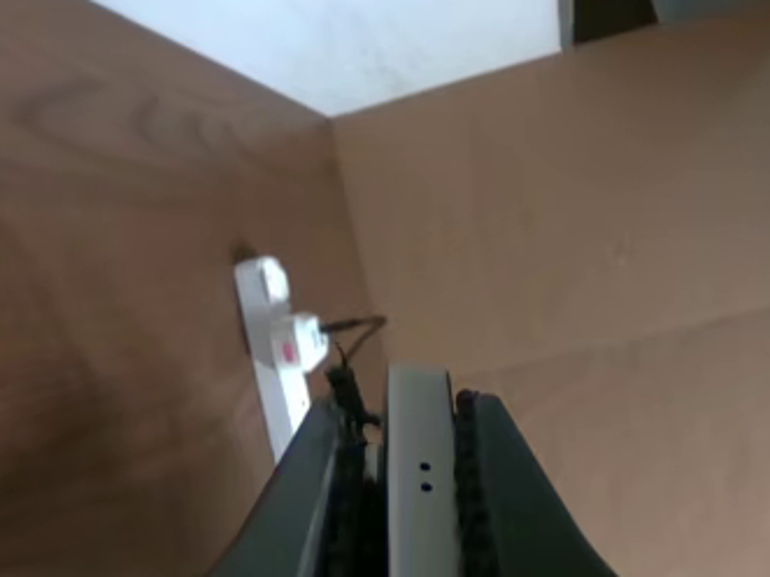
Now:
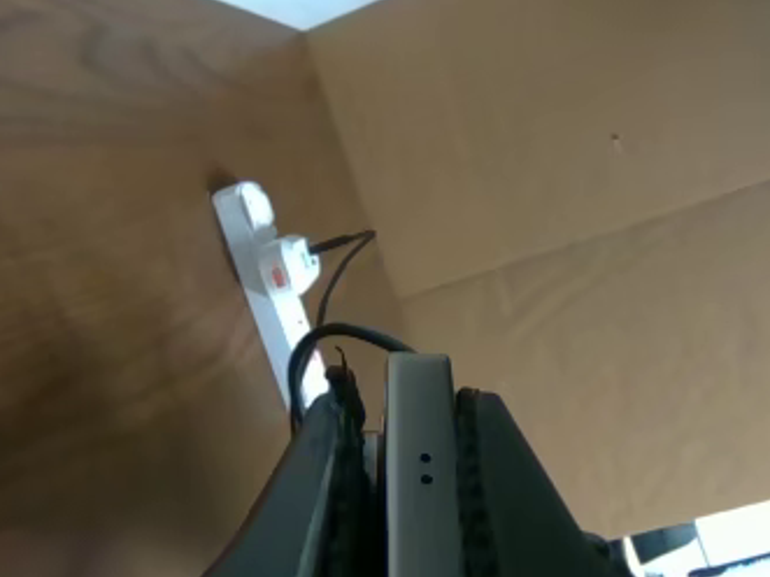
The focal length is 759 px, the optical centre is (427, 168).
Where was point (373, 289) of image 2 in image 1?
[370, 375]
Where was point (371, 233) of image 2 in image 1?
[381, 319]
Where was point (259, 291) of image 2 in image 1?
[268, 365]
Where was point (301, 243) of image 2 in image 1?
[313, 321]
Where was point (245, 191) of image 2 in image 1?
[265, 266]
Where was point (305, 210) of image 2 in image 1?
[318, 290]
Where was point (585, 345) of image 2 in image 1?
[574, 454]
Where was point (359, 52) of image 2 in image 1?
[382, 142]
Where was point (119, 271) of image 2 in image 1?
[145, 330]
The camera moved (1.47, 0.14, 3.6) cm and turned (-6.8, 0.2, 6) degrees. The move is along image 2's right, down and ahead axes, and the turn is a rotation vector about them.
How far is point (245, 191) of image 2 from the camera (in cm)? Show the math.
In image 1: (265, 266)
Lens distortion: small
Without the rotation = (265, 266) rotated by (6.8, -0.2, -6) degrees = (270, 192)
Shift in x = 270 - 245 = 25 px
Pixels from centre = 270 - 427 = -157 px
Depth = (focal length × move right - pixels from centre × move ahead) / shift = (759 × 1.47 - (-157) × 3.6) / 25 = (1115.73 - (-565.2)) / 25 = 1680.93 / 25 = 67.2 cm
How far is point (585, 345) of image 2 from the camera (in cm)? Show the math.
In image 1: (574, 454)
Lens distortion: small
Without the rotation = (574, 454) rotated by (6.8, -0.2, -6) degrees = (590, 339)
Shift in y = 339 - 345 = -6 px, too small to triangulate
Depth ≈ 104.4 cm
